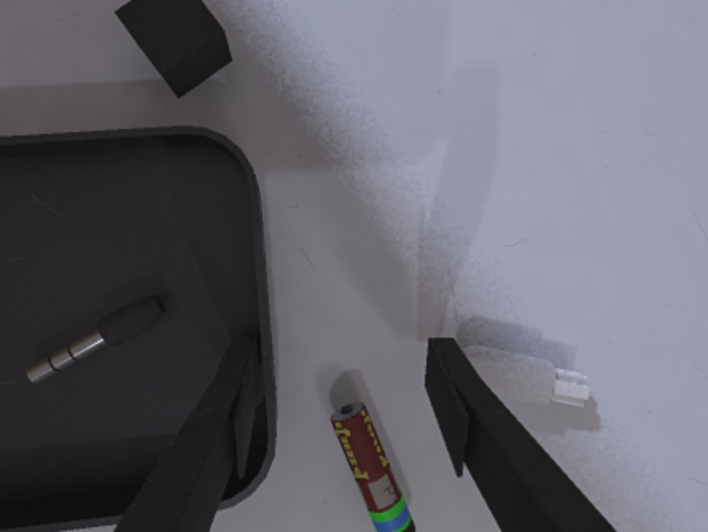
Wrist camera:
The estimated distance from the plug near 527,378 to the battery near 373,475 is 6.8 cm.
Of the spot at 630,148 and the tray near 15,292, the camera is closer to the tray near 15,292.
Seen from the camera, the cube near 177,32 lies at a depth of 14.6 cm.
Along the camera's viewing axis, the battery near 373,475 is 17.4 cm out.
